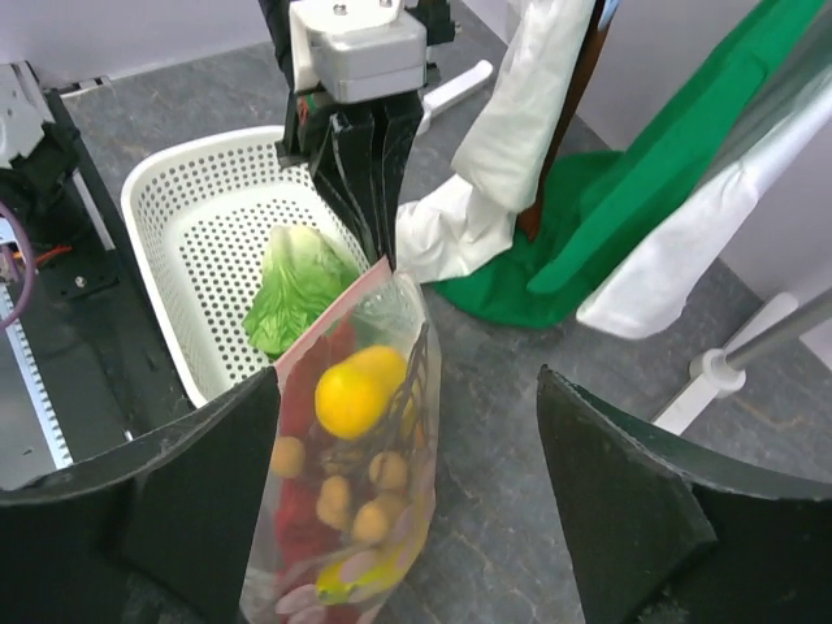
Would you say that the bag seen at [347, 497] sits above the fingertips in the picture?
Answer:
No.
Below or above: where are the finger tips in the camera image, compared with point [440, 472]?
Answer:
Above.
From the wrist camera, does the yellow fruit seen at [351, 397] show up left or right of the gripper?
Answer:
Left.
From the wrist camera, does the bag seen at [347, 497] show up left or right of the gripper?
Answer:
Left.
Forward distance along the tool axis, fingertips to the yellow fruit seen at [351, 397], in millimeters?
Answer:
92 mm.
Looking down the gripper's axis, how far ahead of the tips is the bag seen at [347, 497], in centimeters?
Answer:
4.6 cm.
